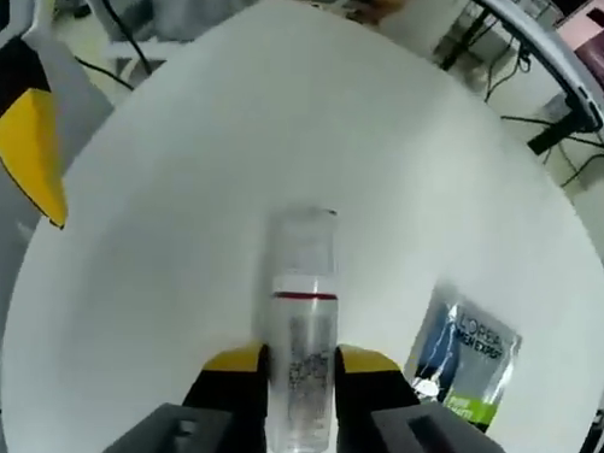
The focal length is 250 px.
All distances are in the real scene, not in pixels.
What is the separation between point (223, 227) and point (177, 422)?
0.103m

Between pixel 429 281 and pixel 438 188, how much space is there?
0.233 feet

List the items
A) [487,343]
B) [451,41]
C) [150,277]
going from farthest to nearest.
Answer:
1. [451,41]
2. [487,343]
3. [150,277]

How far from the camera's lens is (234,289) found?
127 mm

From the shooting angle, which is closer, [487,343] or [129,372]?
[129,372]

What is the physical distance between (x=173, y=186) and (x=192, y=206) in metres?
0.019

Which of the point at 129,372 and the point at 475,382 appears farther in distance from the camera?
the point at 475,382

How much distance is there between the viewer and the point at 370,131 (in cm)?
17.4

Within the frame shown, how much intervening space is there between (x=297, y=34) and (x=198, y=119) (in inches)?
5.64

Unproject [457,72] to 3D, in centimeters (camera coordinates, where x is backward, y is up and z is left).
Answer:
(-132.0, 110.6, -110.0)

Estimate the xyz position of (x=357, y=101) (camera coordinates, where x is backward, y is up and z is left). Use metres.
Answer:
(-0.181, 0.099, -0.044)

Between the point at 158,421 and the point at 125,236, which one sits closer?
the point at 158,421

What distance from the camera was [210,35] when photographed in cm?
18.3

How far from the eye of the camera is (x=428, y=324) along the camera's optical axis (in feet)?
0.457

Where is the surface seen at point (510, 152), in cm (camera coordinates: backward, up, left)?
(-21.5, 8.9, -24.3)

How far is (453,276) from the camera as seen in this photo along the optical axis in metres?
0.152

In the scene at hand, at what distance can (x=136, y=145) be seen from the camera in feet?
0.459

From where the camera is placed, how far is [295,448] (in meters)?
0.084

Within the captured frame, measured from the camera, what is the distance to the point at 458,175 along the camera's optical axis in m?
0.180

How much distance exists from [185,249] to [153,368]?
0.070m

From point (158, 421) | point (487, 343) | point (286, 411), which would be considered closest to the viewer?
point (158, 421)

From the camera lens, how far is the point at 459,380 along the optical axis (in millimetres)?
129

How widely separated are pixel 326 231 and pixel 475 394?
172 millimetres
